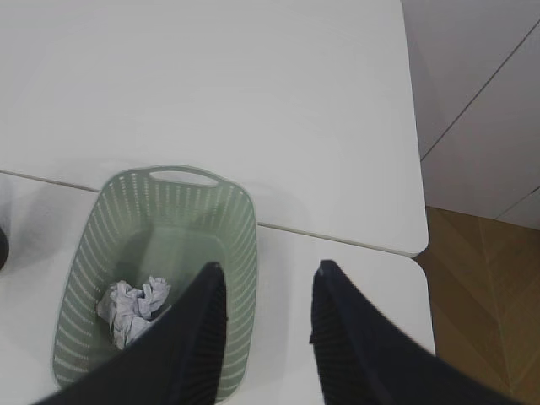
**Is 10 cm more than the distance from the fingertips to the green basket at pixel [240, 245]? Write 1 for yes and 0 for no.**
0

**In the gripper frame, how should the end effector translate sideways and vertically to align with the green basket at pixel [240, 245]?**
2.4 cm left / 16.5 cm down

